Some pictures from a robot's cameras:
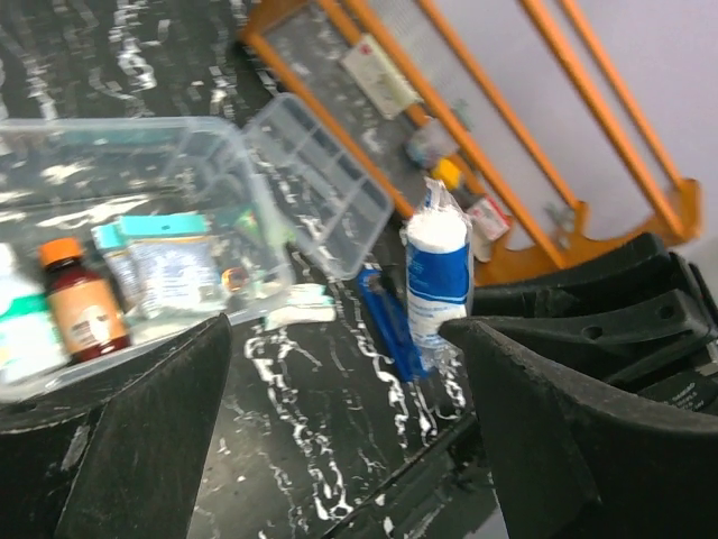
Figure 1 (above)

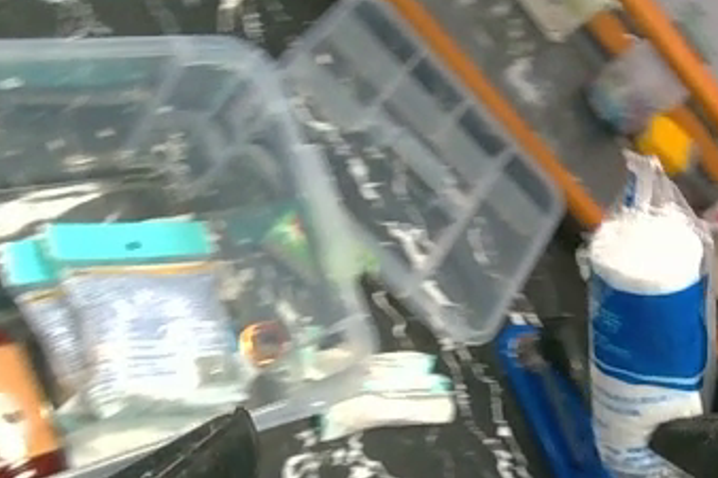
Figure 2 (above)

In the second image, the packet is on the left.
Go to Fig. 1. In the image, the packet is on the left.
